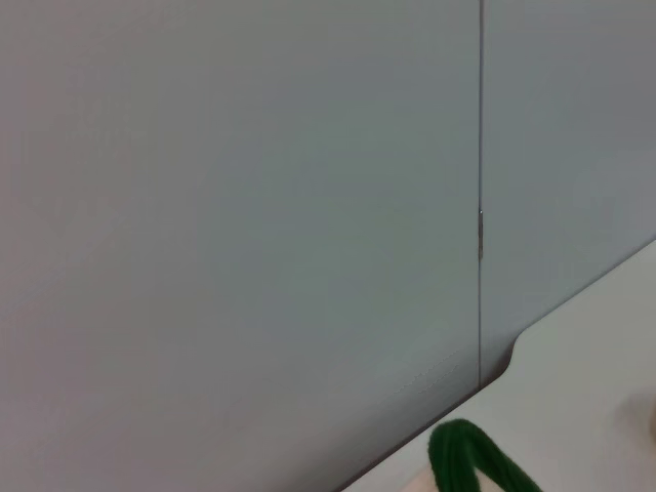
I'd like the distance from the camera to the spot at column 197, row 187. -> Approx. 33.4 centimetres
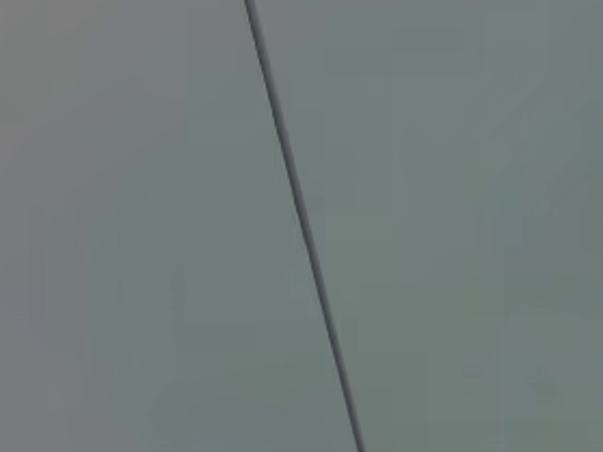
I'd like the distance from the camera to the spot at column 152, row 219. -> Approx. 39.4 centimetres
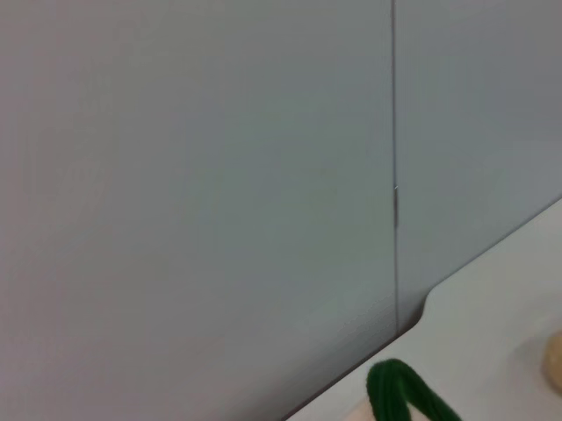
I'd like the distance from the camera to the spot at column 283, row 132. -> Approx. 38.3 centimetres
